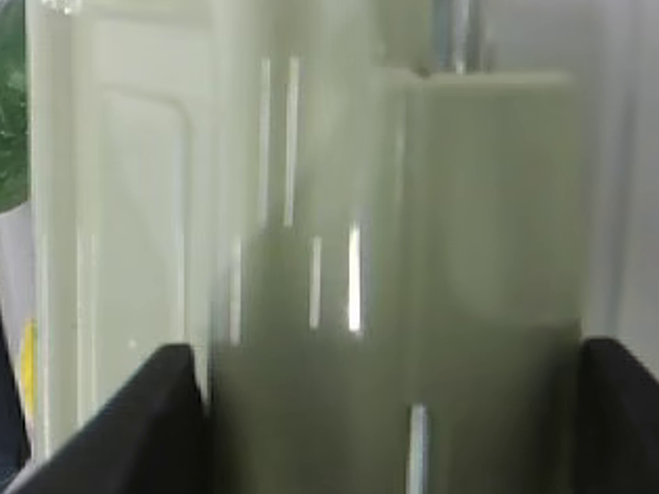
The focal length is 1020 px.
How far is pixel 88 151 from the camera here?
13.5 cm

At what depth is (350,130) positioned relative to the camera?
0.278 feet

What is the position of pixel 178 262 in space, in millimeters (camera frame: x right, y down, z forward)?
(-17, 2, 116)

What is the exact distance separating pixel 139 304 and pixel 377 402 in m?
0.048

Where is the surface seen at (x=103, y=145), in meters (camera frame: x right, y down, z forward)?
(-0.028, -0.013, 0.131)

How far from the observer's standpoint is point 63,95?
0.138 metres

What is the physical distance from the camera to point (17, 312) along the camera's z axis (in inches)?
15.81

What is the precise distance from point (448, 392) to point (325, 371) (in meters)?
0.011

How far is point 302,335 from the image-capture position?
0.092 meters

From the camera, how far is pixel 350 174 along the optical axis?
85 mm

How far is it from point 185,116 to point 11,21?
0.527 feet

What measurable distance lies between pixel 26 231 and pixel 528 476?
31.8 centimetres

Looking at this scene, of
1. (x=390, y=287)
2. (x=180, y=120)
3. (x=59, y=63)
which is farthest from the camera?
(x=59, y=63)

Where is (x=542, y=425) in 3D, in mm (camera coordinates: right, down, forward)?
(20, 17, 97)

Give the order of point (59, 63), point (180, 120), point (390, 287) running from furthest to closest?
point (59, 63) → point (180, 120) → point (390, 287)

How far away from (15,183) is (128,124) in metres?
0.213

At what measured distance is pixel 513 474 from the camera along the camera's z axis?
0.095 meters

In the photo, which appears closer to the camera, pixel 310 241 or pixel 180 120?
pixel 310 241

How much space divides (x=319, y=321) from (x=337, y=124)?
0.017 m

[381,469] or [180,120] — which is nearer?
[381,469]

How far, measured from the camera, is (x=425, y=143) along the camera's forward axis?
0.082m

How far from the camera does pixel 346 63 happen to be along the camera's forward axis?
0.084 meters

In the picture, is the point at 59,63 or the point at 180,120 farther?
the point at 59,63
